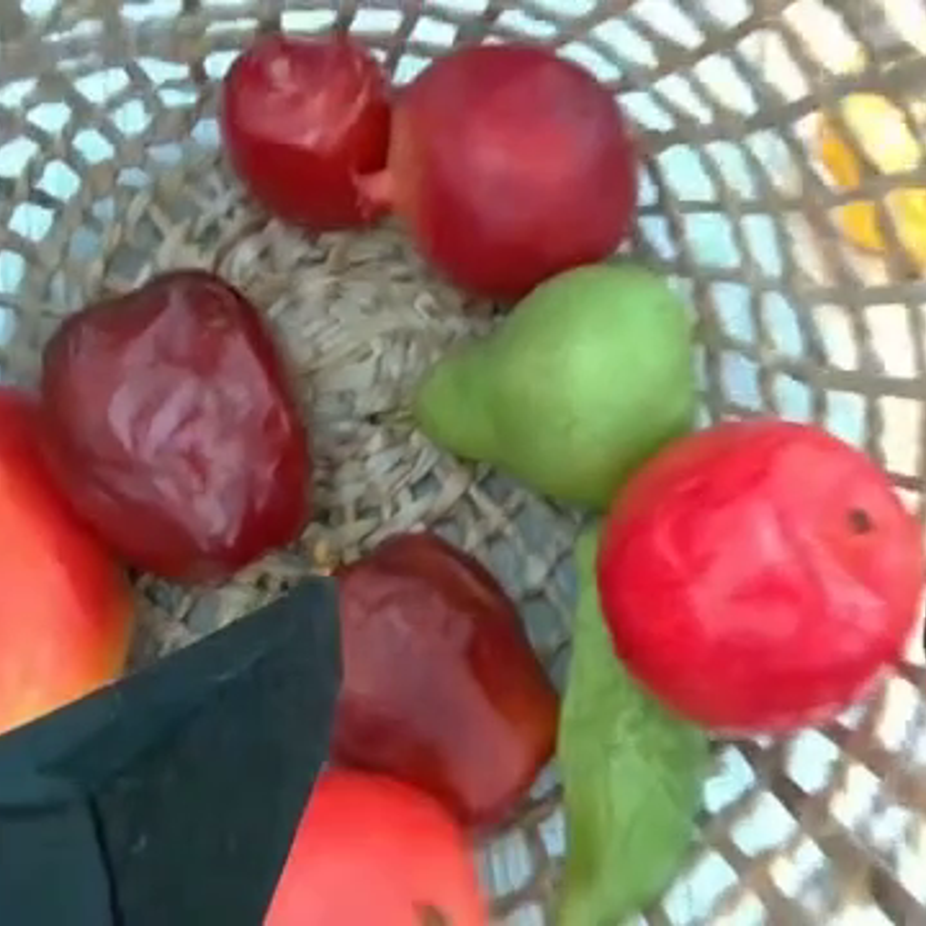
Before grasping the green fruit at (556, 399), does the gripper need to go left? -> Yes.
Before grasping the glossy red pepper at (173, 423), does the gripper need to go left? -> Yes.
